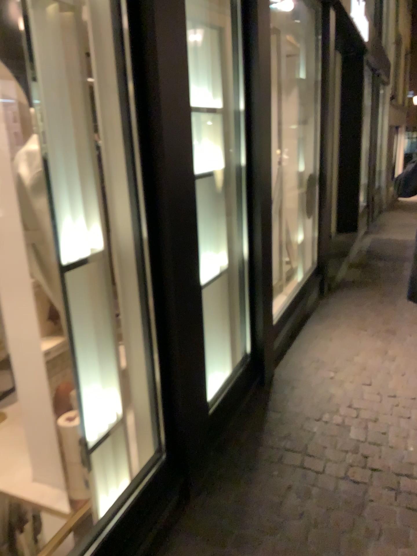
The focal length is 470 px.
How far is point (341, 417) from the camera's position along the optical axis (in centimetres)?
248

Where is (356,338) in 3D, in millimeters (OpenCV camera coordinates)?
(1132, 510, 3562)

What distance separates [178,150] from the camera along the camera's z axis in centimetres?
160

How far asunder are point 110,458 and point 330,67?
395cm

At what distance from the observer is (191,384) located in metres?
1.82

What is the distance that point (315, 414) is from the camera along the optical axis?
8.22 ft

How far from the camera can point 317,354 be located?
3287 mm

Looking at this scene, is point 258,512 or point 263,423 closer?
point 258,512

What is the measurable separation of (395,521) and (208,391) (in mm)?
1038

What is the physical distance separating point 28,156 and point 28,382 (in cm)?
96

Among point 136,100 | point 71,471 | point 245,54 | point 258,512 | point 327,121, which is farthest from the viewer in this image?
point 327,121

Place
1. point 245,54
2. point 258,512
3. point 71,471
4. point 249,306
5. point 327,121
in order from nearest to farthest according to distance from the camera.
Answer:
point 258,512 < point 71,471 < point 245,54 < point 249,306 < point 327,121

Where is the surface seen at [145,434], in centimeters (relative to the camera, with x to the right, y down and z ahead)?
(-25, 65, 187)

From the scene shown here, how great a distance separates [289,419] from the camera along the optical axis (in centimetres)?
247

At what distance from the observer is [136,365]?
5.92 ft

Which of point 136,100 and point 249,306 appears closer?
point 136,100

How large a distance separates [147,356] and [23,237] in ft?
2.57

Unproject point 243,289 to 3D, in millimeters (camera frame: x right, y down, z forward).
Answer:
(202, 96, 2652)

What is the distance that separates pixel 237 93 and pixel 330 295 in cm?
278

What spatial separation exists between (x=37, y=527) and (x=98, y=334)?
84 centimetres

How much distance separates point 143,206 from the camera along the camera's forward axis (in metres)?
1.56

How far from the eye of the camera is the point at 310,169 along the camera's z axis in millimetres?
4387
